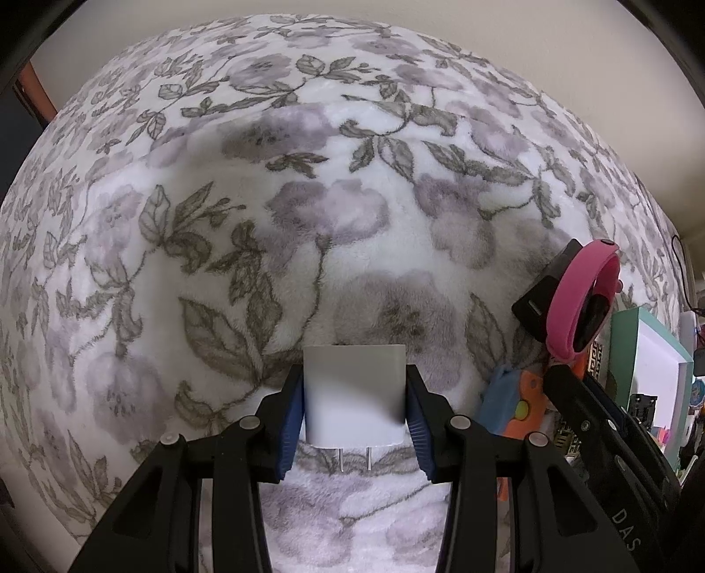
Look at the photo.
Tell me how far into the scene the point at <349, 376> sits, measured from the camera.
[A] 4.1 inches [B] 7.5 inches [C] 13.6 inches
A
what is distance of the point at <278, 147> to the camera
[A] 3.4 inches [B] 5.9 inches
B
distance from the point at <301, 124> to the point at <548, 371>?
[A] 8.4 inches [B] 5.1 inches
A
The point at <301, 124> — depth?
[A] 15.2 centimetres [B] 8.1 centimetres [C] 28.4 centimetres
A
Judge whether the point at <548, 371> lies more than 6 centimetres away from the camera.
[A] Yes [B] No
A
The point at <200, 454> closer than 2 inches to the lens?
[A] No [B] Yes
A
